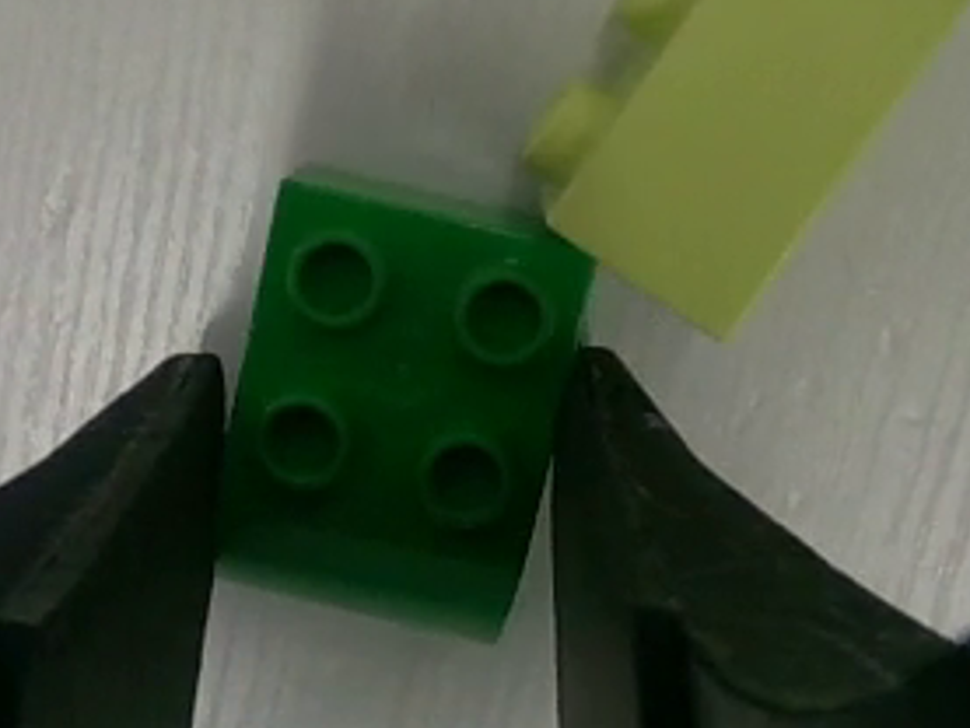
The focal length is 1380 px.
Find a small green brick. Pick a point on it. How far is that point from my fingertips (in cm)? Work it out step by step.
Where the fingertips would meet: at (369, 387), depth ≈ 14.9 cm
Small green brick: at (414, 334), depth ≈ 12.8 cm
Forward = object depth − fingertip depth = 12.8 − 14.9 = -2.1 cm
Right of the fingertips ≈ 0.5 cm
Down from the fingertips ≈ -0.7 cm
Straight-line distance = √(forward² + right² + down²) = √((-2.1)² + 0.5² + (-0.7)²) = 2.3 cm
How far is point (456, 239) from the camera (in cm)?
12.6
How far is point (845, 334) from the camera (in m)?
0.144
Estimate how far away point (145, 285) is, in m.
0.147
